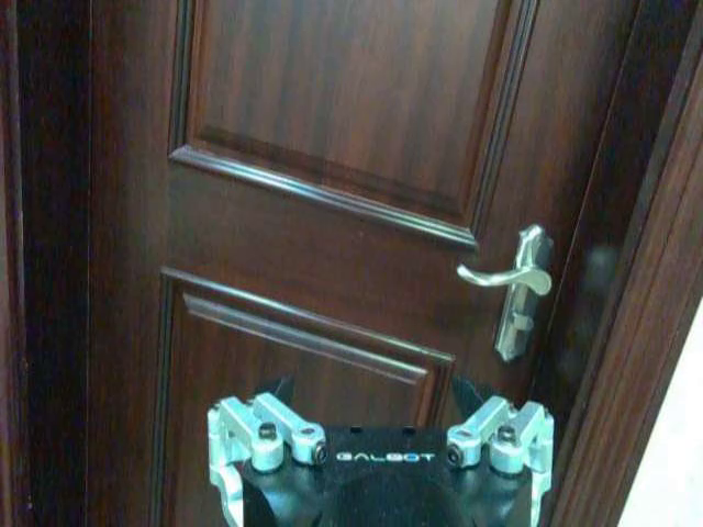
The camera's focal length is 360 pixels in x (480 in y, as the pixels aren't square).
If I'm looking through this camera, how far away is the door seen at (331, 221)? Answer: About 19.4 in
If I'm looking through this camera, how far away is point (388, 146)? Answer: About 18.5 in
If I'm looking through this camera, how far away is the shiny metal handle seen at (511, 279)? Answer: About 17.3 in
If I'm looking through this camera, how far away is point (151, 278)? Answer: About 20.7 in
